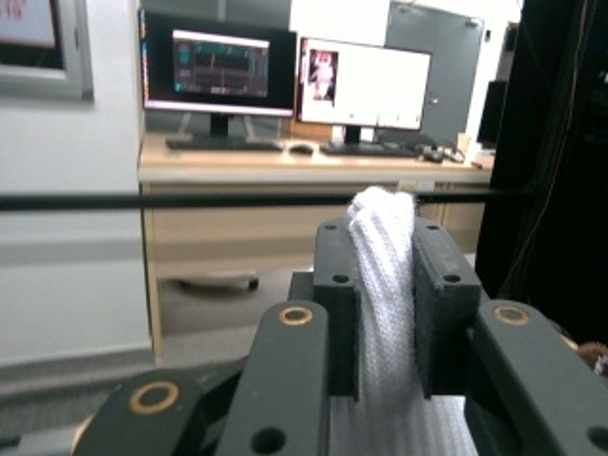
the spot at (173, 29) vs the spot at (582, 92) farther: the spot at (173, 29)
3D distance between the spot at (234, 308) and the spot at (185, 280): 0.3 meters
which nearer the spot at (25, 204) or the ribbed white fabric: the ribbed white fabric
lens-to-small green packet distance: not found
